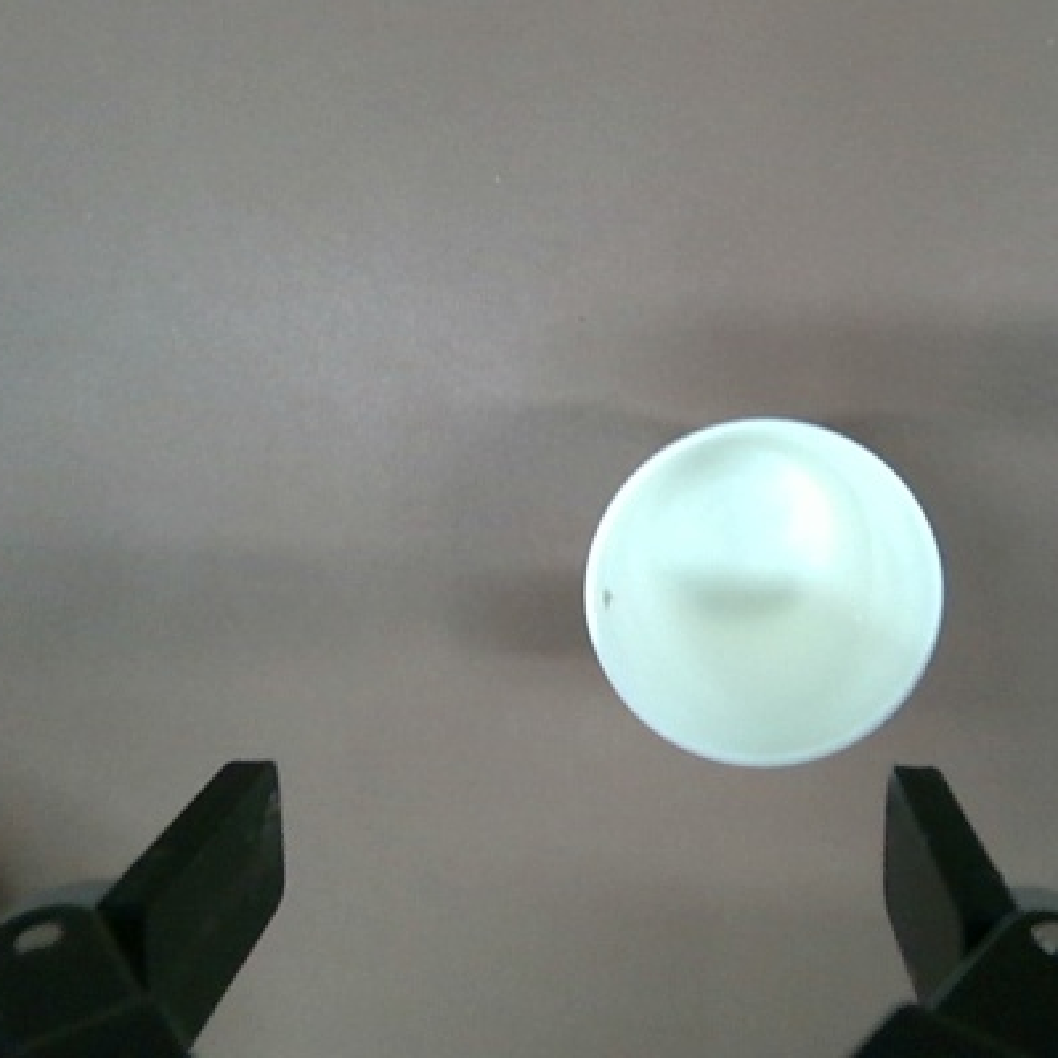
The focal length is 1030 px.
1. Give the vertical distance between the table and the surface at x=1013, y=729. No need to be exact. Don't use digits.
Zero centimetres
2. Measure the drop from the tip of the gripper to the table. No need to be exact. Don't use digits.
Fourteen centimetres
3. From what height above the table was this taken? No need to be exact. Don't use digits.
Thirty centimetres
